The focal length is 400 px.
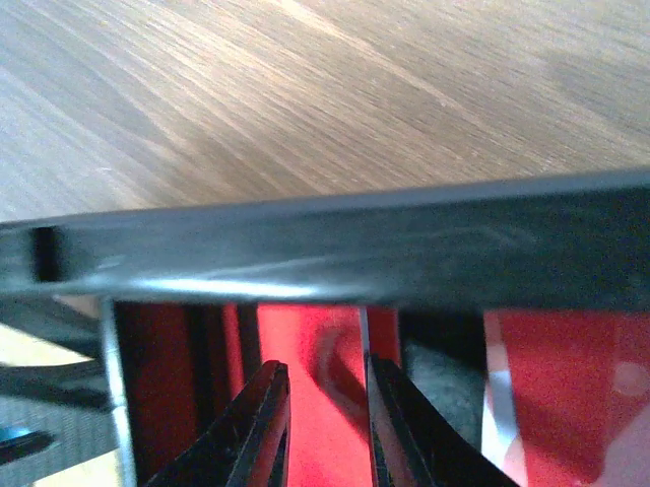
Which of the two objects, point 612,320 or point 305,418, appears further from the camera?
point 305,418

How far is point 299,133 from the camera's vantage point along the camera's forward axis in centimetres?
11.9

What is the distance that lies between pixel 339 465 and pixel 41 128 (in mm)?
173

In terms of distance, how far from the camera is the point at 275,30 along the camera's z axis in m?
0.12

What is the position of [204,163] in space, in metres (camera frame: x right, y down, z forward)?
(-0.041, -0.027, 0.133)

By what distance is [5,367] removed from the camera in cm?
9.8

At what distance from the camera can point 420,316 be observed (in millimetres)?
104

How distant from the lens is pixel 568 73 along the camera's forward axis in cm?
9.2

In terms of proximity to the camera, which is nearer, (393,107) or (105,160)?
(393,107)

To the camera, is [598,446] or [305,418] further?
[305,418]

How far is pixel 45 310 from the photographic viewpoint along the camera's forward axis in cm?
12.2

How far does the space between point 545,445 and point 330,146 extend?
9.7cm

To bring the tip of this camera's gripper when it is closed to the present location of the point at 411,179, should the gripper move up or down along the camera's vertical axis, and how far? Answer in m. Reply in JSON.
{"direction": "up", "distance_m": 0.051}

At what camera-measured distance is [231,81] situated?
0.13 metres

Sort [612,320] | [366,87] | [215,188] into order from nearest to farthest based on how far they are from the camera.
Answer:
[612,320] → [366,87] → [215,188]

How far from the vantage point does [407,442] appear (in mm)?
62

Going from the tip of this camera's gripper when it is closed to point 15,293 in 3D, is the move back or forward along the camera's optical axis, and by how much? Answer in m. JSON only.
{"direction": "back", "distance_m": 0.045}

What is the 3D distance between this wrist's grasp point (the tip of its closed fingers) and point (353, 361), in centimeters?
1.9

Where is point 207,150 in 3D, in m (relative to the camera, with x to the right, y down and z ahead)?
(-0.040, -0.031, 0.132)

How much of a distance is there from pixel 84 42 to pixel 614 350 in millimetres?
197

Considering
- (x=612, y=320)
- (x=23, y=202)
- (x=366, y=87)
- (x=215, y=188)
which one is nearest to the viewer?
(x=612, y=320)

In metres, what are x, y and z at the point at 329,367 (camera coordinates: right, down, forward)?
(0.001, 0.036, 0.116)

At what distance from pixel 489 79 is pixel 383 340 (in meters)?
0.07

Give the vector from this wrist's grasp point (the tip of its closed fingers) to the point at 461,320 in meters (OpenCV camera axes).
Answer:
(0.034, -0.014, 0.005)

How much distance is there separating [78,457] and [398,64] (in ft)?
0.45

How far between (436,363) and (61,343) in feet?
0.38

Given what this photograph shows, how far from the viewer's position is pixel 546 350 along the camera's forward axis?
0.10 meters
